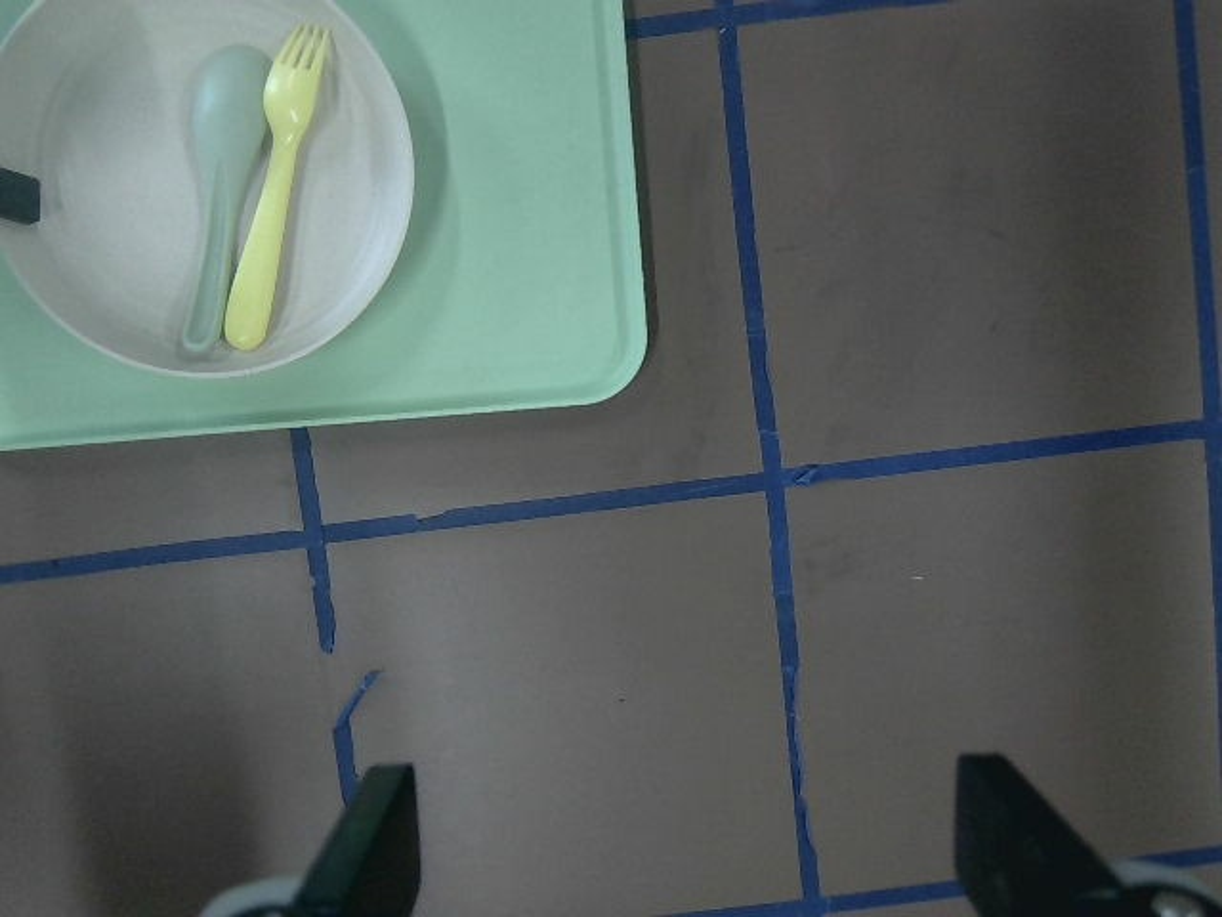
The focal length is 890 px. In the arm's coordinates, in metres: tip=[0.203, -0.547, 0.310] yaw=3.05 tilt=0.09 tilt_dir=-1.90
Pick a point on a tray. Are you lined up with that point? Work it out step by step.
Tray: at (510, 304)
Spot straight below the gripper: (631, 559)
Gap right in the image ~ -0.060 m
Gap up in the image ~ 0.136 m
Image right, in the arm's axes = (cos(yaw), sin(yaw)) = (cos(3.05), sin(3.05)) = (-0.996, 0.091)
Image up, in the arm's axes = (-sin(yaw), cos(yaw)) = (-0.091, -0.996)
Move = gap right * image right + gap up * image up = -0.060 * (-0.996, 0.091) + 0.136 * (-0.091, -0.996) = (0.047, -0.141) m
Goal = tip + move = (0.203, -0.547) + (0.047, -0.141) = (0.250, -0.688) m
Length of the move = sqrt(0.047**2 + (-0.141)**2) = 0.149 m
Lined up (within 0.02 m)? 0.149 >= 0.02, so no
